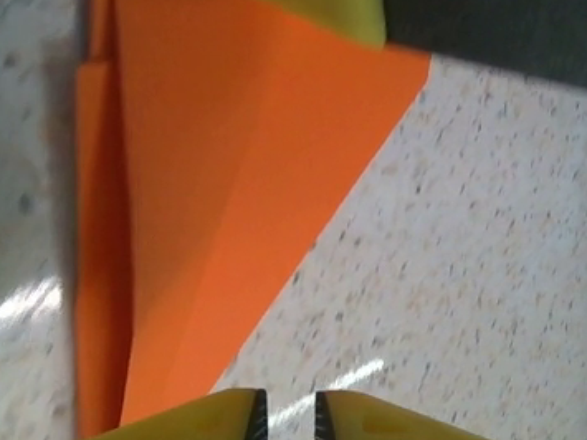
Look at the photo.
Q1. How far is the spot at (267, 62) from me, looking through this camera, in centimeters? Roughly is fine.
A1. Measured from the camera, the spot at (267, 62) is 13 cm away.

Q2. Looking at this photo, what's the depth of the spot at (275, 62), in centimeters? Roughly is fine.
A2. Looking through the camera, the spot at (275, 62) is about 13 cm away.

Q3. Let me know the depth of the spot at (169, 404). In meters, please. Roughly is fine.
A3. The spot at (169, 404) sits 0.14 m from the camera.

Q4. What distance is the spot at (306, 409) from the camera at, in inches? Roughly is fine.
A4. The range from the camera to the spot at (306, 409) is 7 in.

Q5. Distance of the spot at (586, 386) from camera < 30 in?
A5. Yep.

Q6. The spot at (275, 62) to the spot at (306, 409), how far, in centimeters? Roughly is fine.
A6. Measured point to point, the spot at (275, 62) and the spot at (306, 409) are 9 cm apart.

